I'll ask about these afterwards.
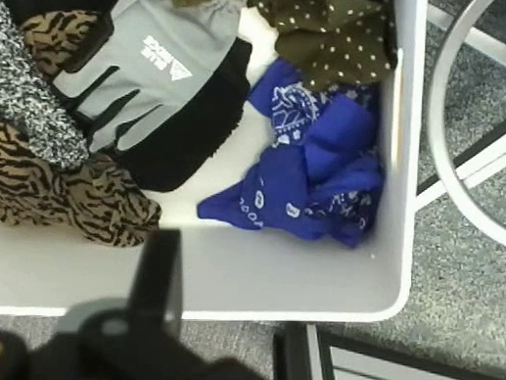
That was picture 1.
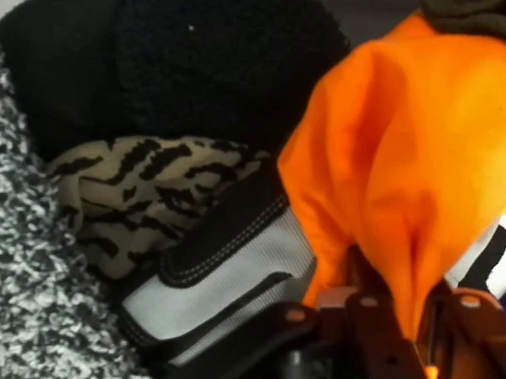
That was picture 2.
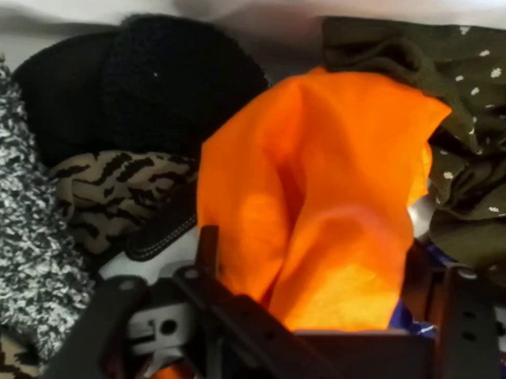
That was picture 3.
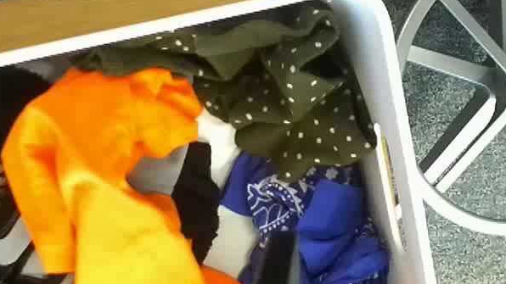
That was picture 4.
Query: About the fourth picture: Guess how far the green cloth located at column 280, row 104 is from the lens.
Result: 411 mm
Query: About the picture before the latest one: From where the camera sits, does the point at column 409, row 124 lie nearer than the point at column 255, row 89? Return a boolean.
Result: true
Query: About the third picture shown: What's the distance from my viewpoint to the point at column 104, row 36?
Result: 169 mm
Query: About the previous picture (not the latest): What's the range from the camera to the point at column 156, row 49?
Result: 163 mm
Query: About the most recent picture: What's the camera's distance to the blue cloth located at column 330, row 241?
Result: 465 mm
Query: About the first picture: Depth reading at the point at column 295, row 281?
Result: 599 mm
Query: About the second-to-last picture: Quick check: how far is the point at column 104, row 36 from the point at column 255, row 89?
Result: 71 mm
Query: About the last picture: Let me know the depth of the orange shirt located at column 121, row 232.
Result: 396 mm
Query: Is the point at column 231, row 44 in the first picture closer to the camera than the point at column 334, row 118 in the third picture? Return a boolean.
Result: false
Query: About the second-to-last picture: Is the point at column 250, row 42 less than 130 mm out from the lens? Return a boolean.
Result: false
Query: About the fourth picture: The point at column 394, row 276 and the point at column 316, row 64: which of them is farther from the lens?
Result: the point at column 394, row 276
